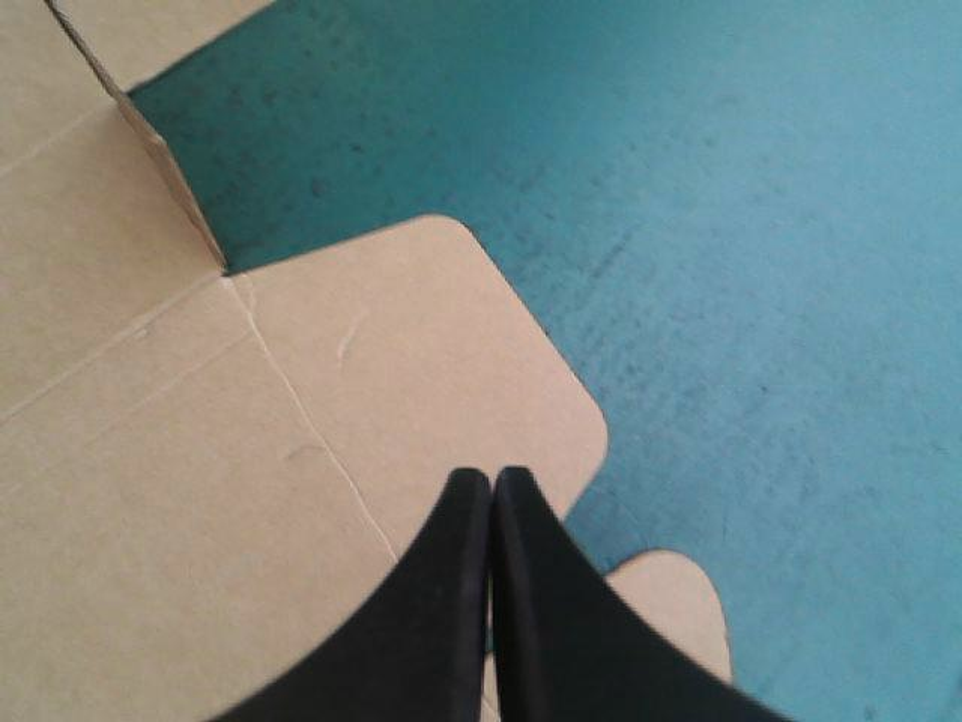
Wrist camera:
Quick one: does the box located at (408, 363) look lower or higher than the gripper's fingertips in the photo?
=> Higher.
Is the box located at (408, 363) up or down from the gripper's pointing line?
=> Down.
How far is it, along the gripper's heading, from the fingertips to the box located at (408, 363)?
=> 7.1 inches.
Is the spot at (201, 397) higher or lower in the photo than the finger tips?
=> Higher.
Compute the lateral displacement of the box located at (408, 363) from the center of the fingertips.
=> 1.3 inches to the left.
